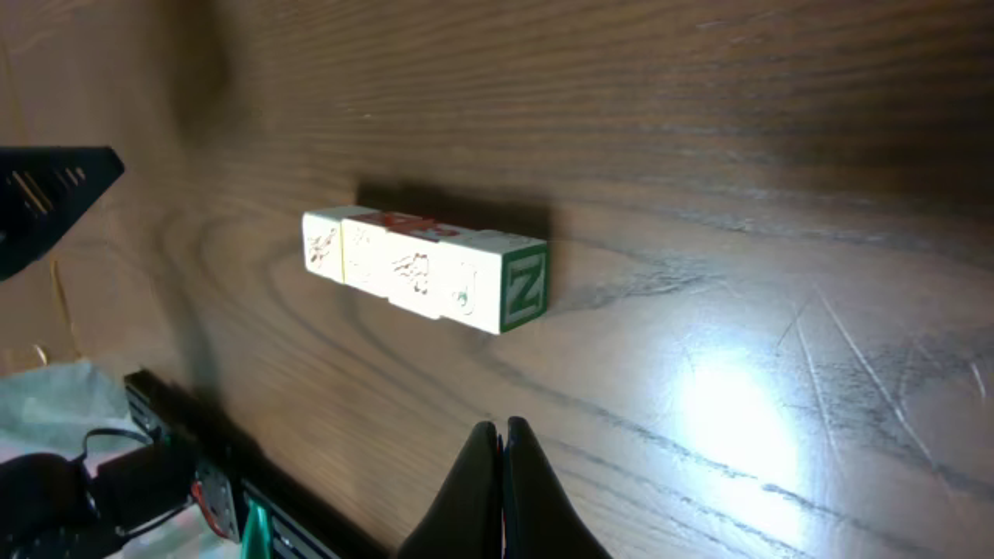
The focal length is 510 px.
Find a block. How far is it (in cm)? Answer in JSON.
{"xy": [494, 263], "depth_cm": 16.8}
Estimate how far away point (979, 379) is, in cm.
11.8
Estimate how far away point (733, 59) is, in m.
0.14
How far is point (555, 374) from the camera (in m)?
0.20
